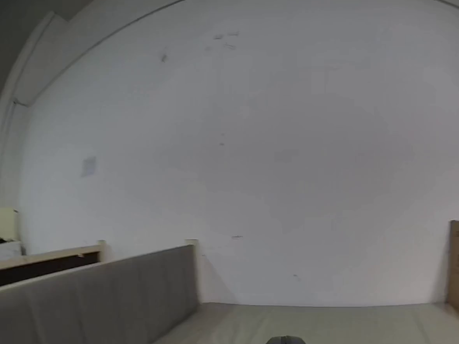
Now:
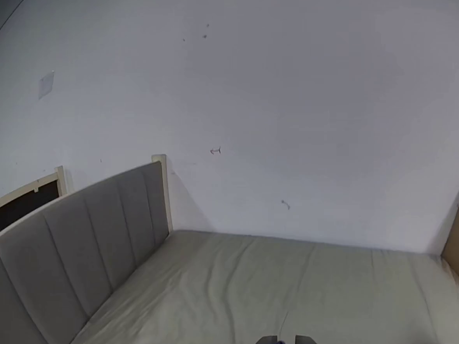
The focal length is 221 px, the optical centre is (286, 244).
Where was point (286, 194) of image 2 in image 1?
[297, 269]
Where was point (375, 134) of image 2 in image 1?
[363, 209]
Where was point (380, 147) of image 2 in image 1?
[368, 218]
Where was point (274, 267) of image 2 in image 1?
[290, 326]
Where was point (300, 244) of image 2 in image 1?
[312, 309]
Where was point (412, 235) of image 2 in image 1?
[412, 288]
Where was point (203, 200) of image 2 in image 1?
[229, 277]
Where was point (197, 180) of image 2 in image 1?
[224, 261]
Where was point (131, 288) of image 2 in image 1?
[168, 340]
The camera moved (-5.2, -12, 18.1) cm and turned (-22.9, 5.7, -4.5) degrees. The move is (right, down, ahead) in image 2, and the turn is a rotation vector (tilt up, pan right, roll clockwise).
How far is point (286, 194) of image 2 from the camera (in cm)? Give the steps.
In image 1: (297, 269)
Lens distortion: small
Without the rotation = (297, 269) rotated by (22.9, -5.7, 4.5) degrees = (276, 179)
Parallax in y = 179 − 194 = -15 px
Pixels from centre = 179 − 244 = -65 px
Depth = (focal length × move down − pixels from centre × move ahead) / parallax = (221 × (-12) − (-65) × 18.1) / (-15) = (-2652 − (-1176.5)) / (-15) = -1475.5 / (-15) = 98.4 cm
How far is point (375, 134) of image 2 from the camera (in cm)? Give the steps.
In image 1: (363, 209)
Lens distortion: too large to triangulate
Estimated depth ≈ 82.9 cm
